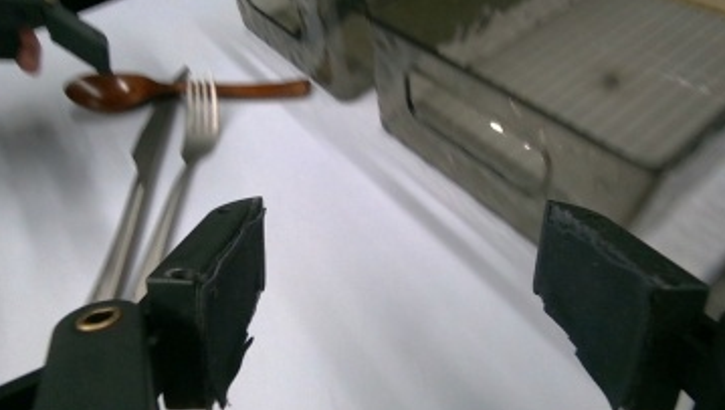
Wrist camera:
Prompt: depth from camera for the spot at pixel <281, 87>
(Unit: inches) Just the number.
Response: 11.9

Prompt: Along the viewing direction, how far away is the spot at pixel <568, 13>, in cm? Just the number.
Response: 32.5

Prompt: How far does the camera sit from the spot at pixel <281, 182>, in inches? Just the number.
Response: 10.1

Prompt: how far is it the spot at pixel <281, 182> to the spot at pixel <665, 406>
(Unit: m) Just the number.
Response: 0.214

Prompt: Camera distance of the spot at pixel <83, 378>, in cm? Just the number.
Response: 5.3

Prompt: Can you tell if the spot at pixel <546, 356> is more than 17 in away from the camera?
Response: no

